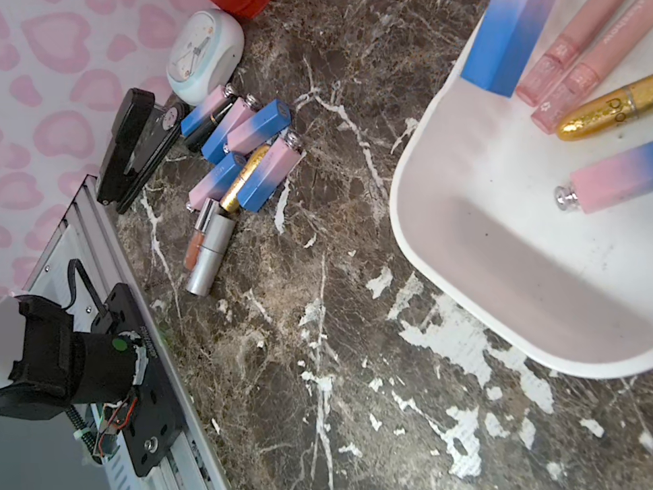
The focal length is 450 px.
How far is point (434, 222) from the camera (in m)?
0.290
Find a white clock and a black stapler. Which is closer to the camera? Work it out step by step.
White clock: at (211, 42), depth ~ 50.0 cm
Black stapler: at (143, 131), depth ~ 56.9 cm
Compare the depths: 50.0 < 56.9
Answer: white clock
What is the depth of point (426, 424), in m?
0.293
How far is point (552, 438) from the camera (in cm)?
25.2
